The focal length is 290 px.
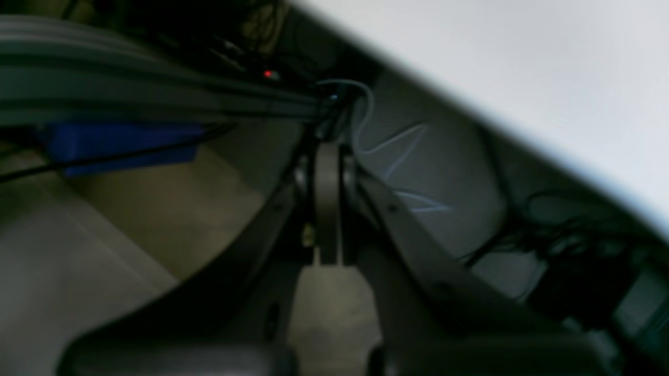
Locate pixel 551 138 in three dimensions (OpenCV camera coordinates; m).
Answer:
(0.090, -0.021, 0.118)

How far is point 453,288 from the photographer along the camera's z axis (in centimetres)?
5.7

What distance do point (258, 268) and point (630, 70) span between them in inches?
5.87

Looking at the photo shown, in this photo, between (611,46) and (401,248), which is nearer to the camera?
(401,248)

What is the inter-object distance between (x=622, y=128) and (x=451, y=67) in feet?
0.230

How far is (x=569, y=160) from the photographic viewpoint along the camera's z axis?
118 mm

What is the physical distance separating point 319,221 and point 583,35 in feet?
0.406

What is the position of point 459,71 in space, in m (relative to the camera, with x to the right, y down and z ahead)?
(0.054, -0.051, 0.124)

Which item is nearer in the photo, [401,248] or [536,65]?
[401,248]

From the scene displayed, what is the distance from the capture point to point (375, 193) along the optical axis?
88 mm

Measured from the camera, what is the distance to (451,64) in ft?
0.407

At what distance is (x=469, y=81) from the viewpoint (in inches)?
4.86

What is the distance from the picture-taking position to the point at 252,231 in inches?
2.94

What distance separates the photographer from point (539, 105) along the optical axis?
118mm

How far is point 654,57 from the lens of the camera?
4.08 inches

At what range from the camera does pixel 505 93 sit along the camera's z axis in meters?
0.120

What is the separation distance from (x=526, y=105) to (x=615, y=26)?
1.55 inches

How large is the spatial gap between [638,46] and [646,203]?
0.061m

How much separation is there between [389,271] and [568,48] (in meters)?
0.115

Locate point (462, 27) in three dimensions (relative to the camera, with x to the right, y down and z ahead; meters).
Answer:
(0.053, -0.068, 0.120)
